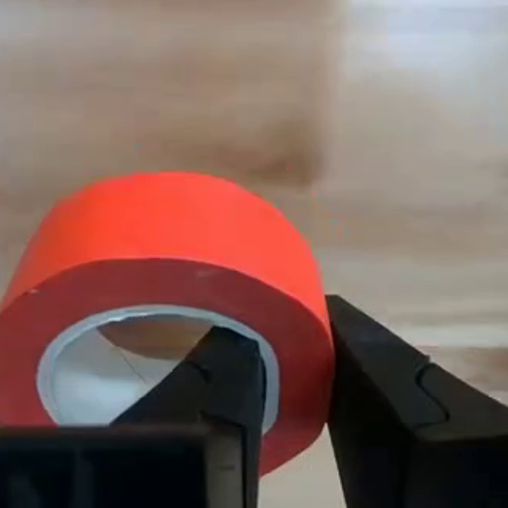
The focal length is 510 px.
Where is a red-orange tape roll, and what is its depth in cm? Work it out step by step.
Position in the image: (166, 242)
Endpoints: (11, 282), (331, 342)
Size in the image = √((331 - 11)² + (342 - 282)²) = 326 px
True size ≈ 5.0 cm
Depth = focal length × true size / size in the image = 510 × 5.0 / 326 = 7.8 cm
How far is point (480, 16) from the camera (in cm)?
10.2
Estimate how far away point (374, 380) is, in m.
0.067
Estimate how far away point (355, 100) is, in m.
0.107
